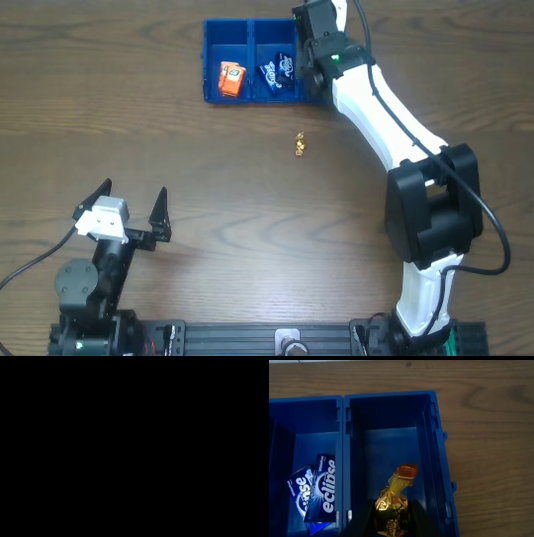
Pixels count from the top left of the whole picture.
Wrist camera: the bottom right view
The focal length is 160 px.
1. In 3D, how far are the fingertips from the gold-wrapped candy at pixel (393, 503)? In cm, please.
1.9cm
